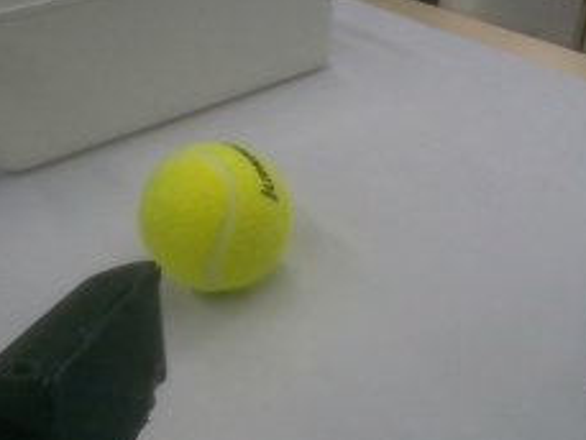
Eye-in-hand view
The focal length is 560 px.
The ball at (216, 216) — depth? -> about 22.2 cm
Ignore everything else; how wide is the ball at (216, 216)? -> about 6.4 cm
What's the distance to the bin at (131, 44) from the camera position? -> about 34.2 cm
